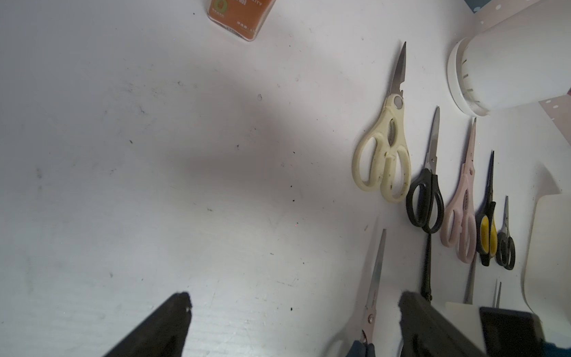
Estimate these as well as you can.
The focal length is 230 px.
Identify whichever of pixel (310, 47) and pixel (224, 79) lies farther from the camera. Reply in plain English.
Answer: Comparing pixel (224, 79) and pixel (310, 47), the more distant object is pixel (310, 47).
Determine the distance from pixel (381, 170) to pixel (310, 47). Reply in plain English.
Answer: The segment joining pixel (381, 170) and pixel (310, 47) has a length of 14 centimeters.
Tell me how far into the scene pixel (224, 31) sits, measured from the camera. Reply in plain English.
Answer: In camera coordinates, pixel (224, 31) has a depth of 19 centimeters.
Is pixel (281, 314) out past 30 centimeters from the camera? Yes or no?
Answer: no
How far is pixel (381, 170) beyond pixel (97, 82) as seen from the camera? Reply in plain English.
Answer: Seen from the camera, pixel (381, 170) lies further off than pixel (97, 82) by about 9 centimeters.
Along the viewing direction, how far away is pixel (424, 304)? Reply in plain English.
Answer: The image puts pixel (424, 304) at a depth of 8 centimeters.
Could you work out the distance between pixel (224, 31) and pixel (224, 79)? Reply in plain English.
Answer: Pixel (224, 31) and pixel (224, 79) sit about 4 centimeters from each other.
